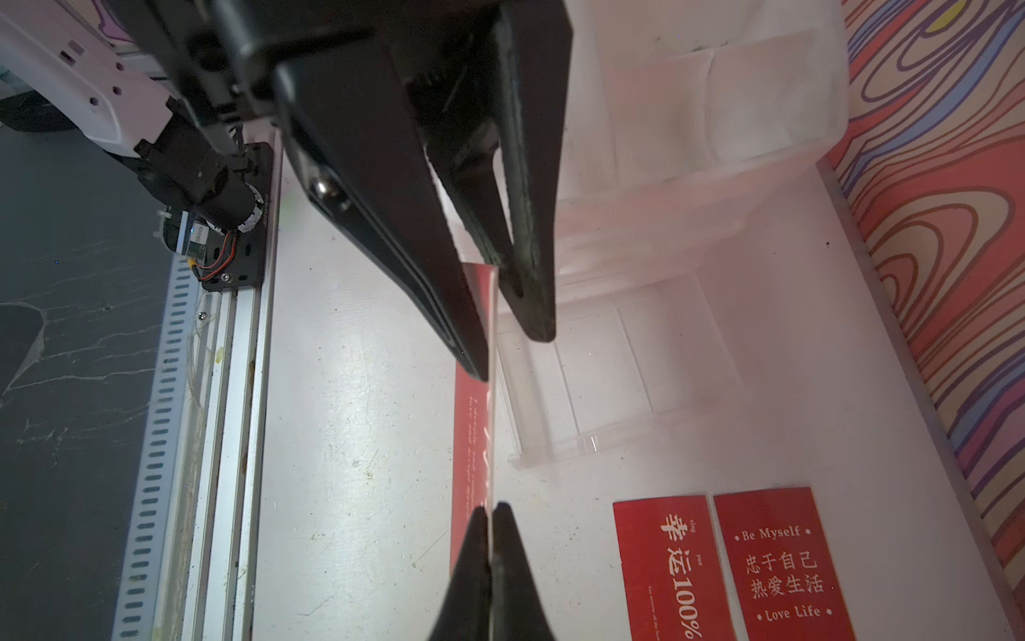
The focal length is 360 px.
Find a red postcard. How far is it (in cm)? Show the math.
Location: (777, 550)
Edge pixels: (734, 581), (829, 556)
Apparent size = sqrt((829 - 734)**2 + (581 - 556)**2) = 98 px
Real size ~ 9.6 cm
Depth = focal length * real size / apparent size = 360 * 9.6 / 98 = 35.3 cm
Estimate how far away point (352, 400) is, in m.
0.405
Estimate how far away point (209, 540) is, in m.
0.371
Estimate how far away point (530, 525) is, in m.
0.363
